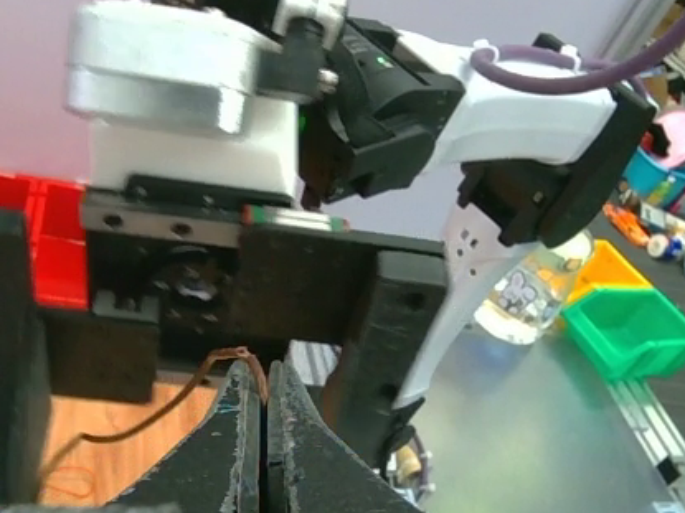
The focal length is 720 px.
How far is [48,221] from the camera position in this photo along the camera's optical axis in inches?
32.23

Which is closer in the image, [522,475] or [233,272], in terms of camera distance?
[233,272]

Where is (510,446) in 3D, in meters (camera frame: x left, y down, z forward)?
(-0.200, 0.230, 0.876)

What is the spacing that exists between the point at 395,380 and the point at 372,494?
0.447ft

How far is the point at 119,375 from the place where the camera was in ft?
0.77

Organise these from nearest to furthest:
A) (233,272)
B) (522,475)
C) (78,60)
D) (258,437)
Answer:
(258,437)
(78,60)
(233,272)
(522,475)

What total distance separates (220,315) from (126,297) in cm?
3.1

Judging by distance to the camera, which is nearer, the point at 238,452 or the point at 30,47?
the point at 238,452

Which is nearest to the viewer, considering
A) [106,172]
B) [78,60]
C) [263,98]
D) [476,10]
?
[78,60]

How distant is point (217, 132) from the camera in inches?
6.33

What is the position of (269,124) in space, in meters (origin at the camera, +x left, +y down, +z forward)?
(0.020, -0.035, 0.189)

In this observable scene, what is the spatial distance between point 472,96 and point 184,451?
308 millimetres

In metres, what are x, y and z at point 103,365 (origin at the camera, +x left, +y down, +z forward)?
(0.081, 0.037, 0.232)

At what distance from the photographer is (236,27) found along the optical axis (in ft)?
0.51

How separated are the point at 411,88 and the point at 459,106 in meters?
0.06

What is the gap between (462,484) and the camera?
79.7 cm

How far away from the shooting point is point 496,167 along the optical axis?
1.736 feet

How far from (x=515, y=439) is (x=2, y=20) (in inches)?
29.26

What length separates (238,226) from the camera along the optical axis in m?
0.20

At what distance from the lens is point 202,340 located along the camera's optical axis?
240mm

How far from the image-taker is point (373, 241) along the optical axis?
8.11 inches

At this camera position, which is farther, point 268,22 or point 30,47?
point 30,47

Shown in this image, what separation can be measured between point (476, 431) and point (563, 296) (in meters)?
0.25
